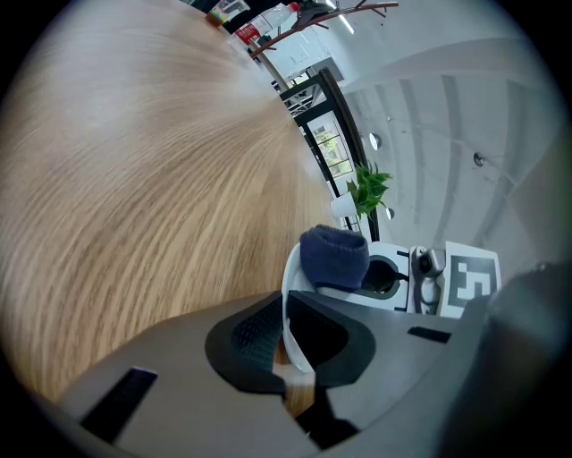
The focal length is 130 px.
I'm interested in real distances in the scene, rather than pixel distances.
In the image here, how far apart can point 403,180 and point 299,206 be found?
638.5cm

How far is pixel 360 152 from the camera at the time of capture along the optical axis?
2.097 ft

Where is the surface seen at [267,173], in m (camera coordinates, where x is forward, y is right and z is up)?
(0.159, -0.022, 0.067)

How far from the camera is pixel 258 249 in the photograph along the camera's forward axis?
0.11 m

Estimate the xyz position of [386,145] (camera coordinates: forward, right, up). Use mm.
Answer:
(4168, 4039, 3281)

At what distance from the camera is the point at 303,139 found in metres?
0.51

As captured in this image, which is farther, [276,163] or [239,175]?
[276,163]

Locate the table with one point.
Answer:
(134, 180)

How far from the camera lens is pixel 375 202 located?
1.567ft

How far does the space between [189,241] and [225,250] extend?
24 mm

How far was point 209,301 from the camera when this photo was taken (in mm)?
63

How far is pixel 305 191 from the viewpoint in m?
0.28

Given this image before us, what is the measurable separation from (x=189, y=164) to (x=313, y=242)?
0.12 metres

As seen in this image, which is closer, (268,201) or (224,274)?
(224,274)

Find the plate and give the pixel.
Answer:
(286, 288)

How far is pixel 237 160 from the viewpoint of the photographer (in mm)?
115

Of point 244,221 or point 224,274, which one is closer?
point 224,274

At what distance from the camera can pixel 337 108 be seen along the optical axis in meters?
0.51
